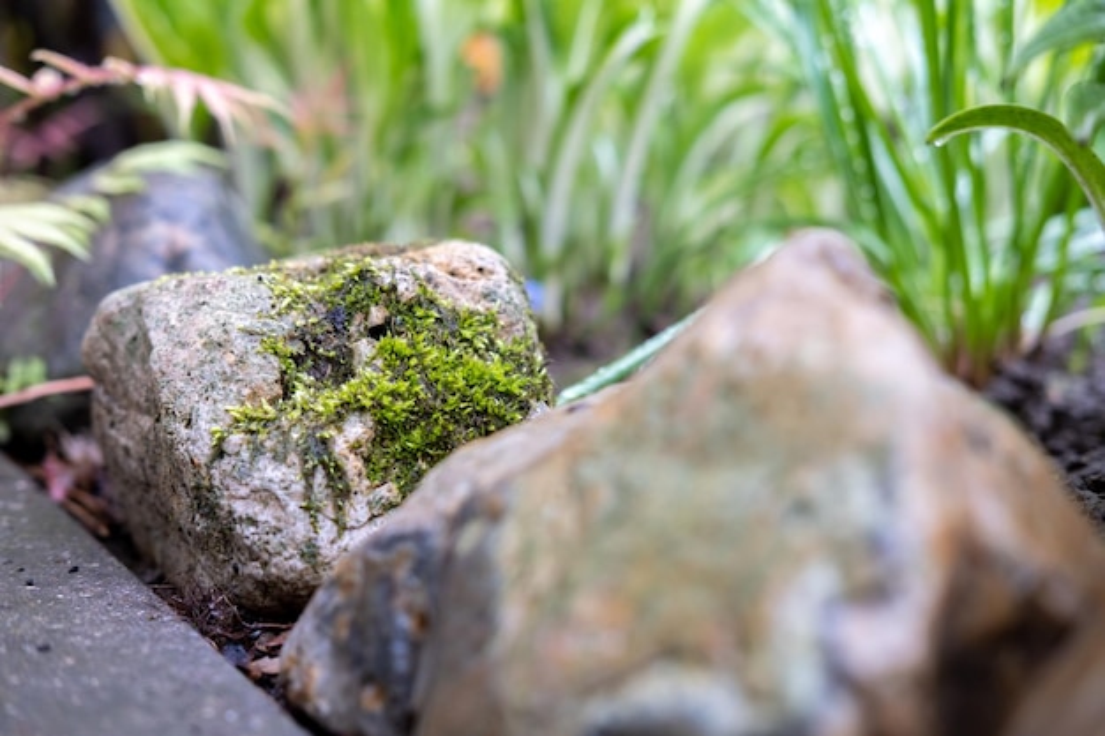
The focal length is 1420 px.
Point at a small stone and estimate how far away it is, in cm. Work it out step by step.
Location: (300, 405)
Edge pixels: (113, 486), (526, 306)
Size in the image = √((526 - 113)² + (486 - 306)²) = 451 px
Physical size ≈ 16.0 cm
Depth = focal length · physical size / size in the image = 1420 · 16.0 / 451 = 50.4 cm
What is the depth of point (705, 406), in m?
0.367
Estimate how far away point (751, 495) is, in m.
0.353
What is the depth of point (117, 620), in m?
0.474
